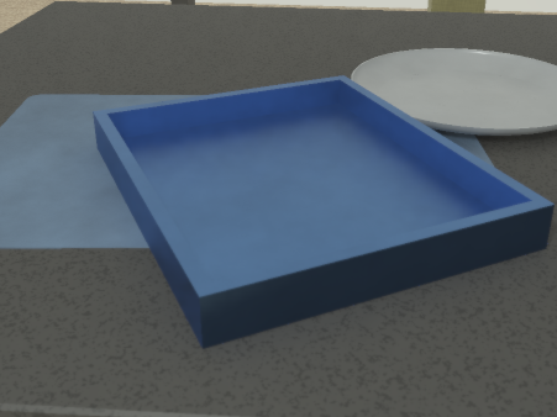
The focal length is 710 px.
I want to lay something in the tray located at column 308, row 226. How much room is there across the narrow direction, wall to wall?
19.2 cm

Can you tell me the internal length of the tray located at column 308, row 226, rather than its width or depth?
23.1 cm

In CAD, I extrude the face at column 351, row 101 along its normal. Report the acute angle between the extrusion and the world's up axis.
89 degrees

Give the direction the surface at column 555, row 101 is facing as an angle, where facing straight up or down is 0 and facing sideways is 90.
2 degrees

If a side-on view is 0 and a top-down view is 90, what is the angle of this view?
29 degrees

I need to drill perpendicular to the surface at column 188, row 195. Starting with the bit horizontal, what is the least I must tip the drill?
90 degrees

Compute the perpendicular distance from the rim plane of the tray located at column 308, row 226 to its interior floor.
2.1 cm

